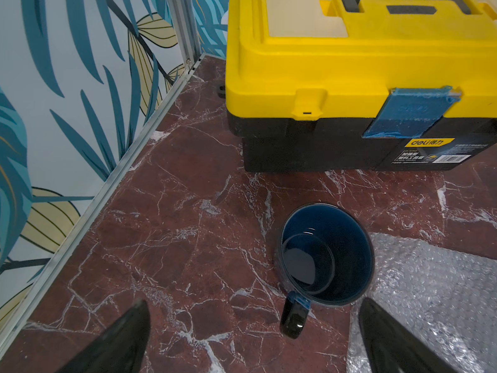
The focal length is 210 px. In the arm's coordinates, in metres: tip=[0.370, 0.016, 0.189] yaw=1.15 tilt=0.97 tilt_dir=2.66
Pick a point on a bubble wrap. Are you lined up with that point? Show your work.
Bubble wrap: pixel (475, 305)
Going straight down, the gripper lands at: (241, 309)
Offset right in the picture ≈ 0.285 m
Offset up in the picture ≈ 0.002 m
Picture right, in the arm's axes = (cos(yaw), sin(yaw)) = (cos(1.15), sin(1.15)) = (0.408, 0.913)
Picture up, in the arm's axes = (-sin(yaw), cos(yaw)) = (-0.913, 0.408)
Move = offset right × picture right + offset up × picture up = 0.285 × (0.408, 0.913) + 0.002 × (-0.913, 0.408) = (0.114, 0.261) m
Target = tip + move = (0.370, 0.016) + (0.114, 0.261) = (0.484, 0.277) m
Length of the move = √(0.114² + 0.261²) = 0.285 m
Lined up (within 0.02 m)? 0.285 ≥ 0.02, so no
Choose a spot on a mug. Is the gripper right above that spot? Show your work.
Mug: pixel (324, 253)
Going straight down, the gripper lands at: (241, 309)
Offset right in the picture ≈ 0.105 m
Offset up in the picture ≈ 0.058 m
Picture right, in the arm's axes = (cos(yaw), sin(yaw)) = (cos(1.15), sin(1.15)) = (0.408, 0.913)
Picture up, in the arm's axes = (-sin(yaw), cos(yaw)) = (-0.913, 0.408)
Move = offset right × picture right + offset up × picture up = 0.105 × (0.408, 0.913) + 0.058 × (-0.913, 0.408) = (-0.010, 0.120) m
Target = tip + move = (0.370, 0.016) + (-0.010, 0.120) = (0.360, 0.136) m
Length of the move = √((-0.010)² + 0.120²) = 0.120 m
Lined up (within 0.02 m)? 0.120 ≥ 0.02, so no
